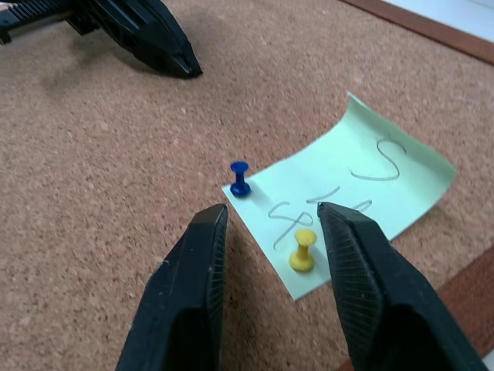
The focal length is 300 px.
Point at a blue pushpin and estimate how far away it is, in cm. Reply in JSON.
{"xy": [241, 178], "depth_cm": 11.2}
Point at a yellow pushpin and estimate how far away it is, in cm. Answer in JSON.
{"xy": [302, 250], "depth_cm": 9.3}
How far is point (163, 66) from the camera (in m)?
0.17
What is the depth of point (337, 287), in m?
0.08
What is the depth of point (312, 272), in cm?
9.7
